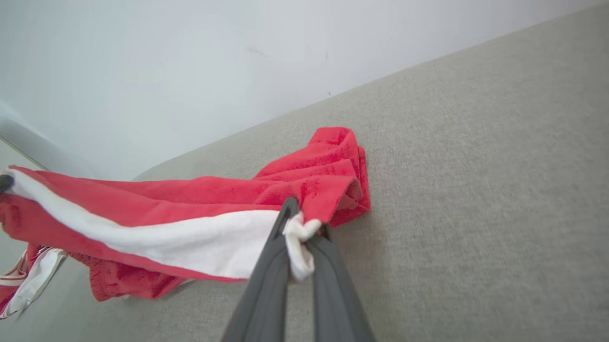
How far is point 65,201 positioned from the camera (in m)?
0.149

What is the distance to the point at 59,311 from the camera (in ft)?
0.914

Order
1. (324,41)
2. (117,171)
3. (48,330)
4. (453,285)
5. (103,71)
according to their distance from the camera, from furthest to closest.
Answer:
(117,171), (103,71), (324,41), (48,330), (453,285)

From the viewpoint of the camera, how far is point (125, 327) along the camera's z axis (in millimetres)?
202

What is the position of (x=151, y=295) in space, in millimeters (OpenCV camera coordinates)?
(-130, 107, 196)

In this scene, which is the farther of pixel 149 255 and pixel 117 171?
pixel 117 171

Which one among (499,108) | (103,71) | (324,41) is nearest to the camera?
(499,108)

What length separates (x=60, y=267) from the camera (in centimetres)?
37.9

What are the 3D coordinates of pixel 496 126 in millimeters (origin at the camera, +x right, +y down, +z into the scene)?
(147, -34, 172)

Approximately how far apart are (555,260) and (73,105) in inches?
46.83

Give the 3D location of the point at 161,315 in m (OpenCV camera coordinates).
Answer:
(-0.118, 0.121, 0.192)

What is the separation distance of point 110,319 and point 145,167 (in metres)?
0.891

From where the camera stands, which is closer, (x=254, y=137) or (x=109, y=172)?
(x=254, y=137)

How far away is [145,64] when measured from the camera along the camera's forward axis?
0.651m

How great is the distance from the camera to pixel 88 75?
700 millimetres

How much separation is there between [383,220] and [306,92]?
0.545 meters

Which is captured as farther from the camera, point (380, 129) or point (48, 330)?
point (48, 330)

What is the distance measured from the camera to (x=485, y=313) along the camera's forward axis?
103 mm

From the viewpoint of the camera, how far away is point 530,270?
0.346ft

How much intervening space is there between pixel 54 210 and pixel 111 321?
144mm

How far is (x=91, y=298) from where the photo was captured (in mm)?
259

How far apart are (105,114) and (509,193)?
1.074 m

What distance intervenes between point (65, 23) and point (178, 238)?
2.842 ft
